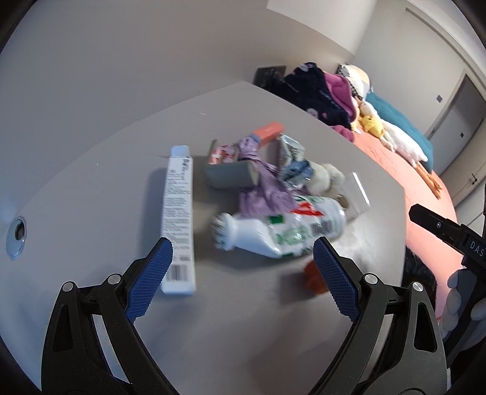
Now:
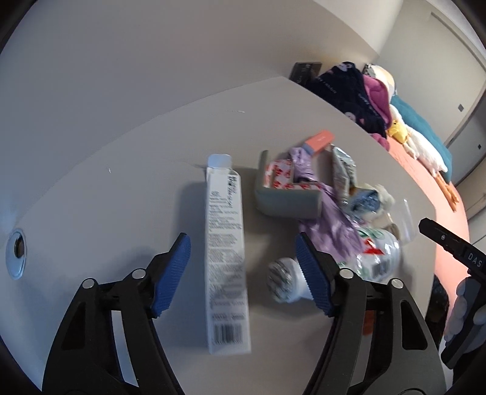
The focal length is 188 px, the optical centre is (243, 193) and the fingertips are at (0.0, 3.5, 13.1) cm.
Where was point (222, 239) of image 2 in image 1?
[175, 201]
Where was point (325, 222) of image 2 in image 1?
[261, 189]
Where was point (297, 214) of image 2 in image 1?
[235, 183]
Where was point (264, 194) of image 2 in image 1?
[209, 169]
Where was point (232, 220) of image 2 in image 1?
[183, 188]
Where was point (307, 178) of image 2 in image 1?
[250, 158]
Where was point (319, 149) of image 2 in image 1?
[266, 137]
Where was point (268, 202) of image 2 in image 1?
[213, 175]
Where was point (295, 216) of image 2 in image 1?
[235, 185]
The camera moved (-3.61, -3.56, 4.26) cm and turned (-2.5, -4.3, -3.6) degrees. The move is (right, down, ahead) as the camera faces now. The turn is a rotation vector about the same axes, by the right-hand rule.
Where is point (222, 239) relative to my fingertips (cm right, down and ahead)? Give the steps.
Same point in image 1: (175, 201)
Lens distortion: small
Corrected for the turn = (175, 201) rotated by (2.5, 4.3, 3.6) degrees = (190, 189)
Shift in y = 189 − 239 = -50 px
Pixels from centre = 189 − 193 = -4 px
Depth = (focal length × move down − pixels from centre × move ahead) / shift = (188 × (-3.56) − (-4) × 4.26) / (-50) = (-669.28 − (-17.04)) / (-50) = -652.24 / (-50) = 13.0 cm
Right of the camera = (x − centre x) × depth / focal length = (222 − 243) × 13.0 / 188 = -1.5 cm
Down from the camera = (y − centre y) × depth / focal length = (239 − 193) × 13.0 / 188 = 3.2 cm
Offset = (right, down, depth) − fingertips = (-1.5, 3.2, 13.0) − (0.0, 3.5, 13.1) = (-1.5, -0.3, -0.1) cm
Between the fingers? yes
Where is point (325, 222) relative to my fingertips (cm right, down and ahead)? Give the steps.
Same point in image 1: (261, 189)
Lens distortion: too large to triangulate
Estimated depth ≈ 14.4 cm
Right of the camera ≈ 6.8 cm
Down from the camera ≈ 2.4 cm
Offset = (right, down, depth) − fingertips = (6.8, 2.4, 14.4) − (0.0, 3.5, 13.1) = (6.8, -1.1, 1.3) cm
Between the fingers? no
